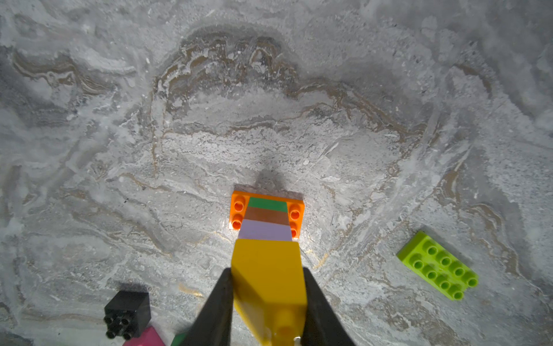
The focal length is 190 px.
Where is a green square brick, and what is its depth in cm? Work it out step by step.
Location: (423, 255)
Opposite edges: (407, 243), (465, 289)
Span in the image = sqrt((465 - 407)^2 + (289 - 243)^2) = 74 px
Real span ≈ 6.6 cm
Depth = focal length * real span / span in the image = 190 * 6.6 / 74 = 16.9 cm
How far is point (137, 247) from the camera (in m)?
0.188
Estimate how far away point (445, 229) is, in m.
0.177
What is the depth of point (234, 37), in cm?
15.2
